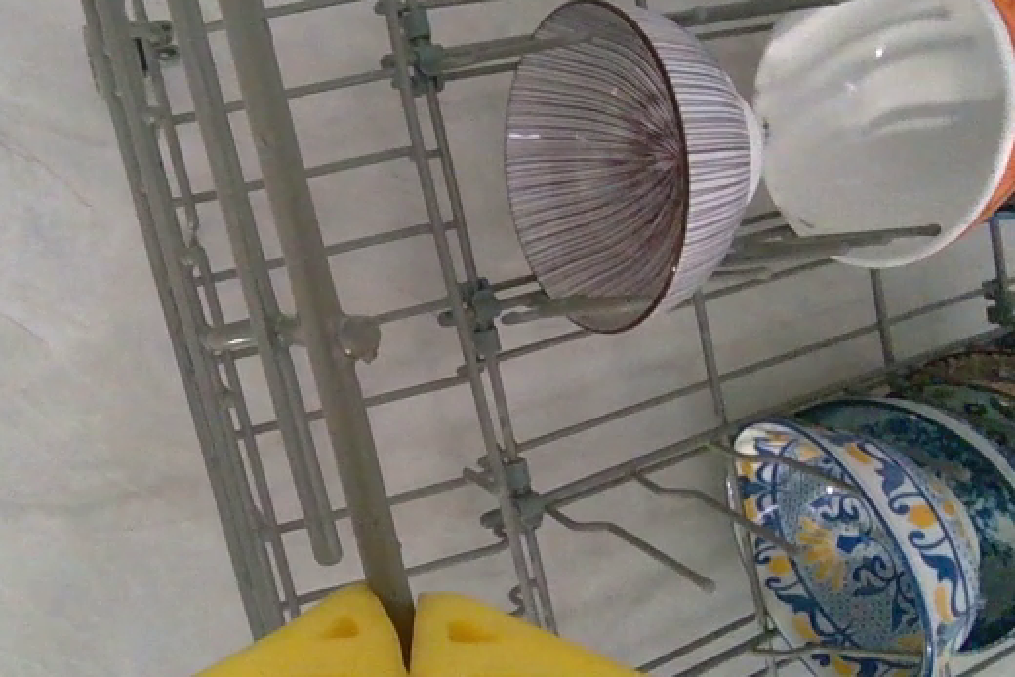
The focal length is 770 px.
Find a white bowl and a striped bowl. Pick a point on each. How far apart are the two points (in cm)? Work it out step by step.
White bowl: pixel (889, 96), depth ~ 27.0 cm
Striped bowl: pixel (633, 137), depth ~ 25.3 cm
Difference in the image plane ~ 9.9 cm
Depth difference = 27.0 - 25.3 = 1.7 cm
Total distance = sqrt(difference in the image plane**2 + depth difference**2) = sqrt(9.9**2 + 1.7**2) = 10.0 cm
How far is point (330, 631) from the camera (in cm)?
7.9
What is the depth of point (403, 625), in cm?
8.3
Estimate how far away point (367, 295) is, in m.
0.33
